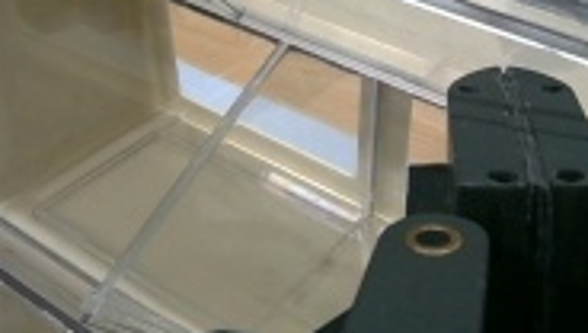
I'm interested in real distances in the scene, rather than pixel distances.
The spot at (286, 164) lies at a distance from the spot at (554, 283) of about 25 cm.
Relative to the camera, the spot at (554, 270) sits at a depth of 8 cm.
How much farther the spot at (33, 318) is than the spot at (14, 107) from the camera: 6 cm.
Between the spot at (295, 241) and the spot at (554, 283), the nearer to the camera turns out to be the spot at (554, 283).
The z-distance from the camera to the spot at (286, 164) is 32 cm.
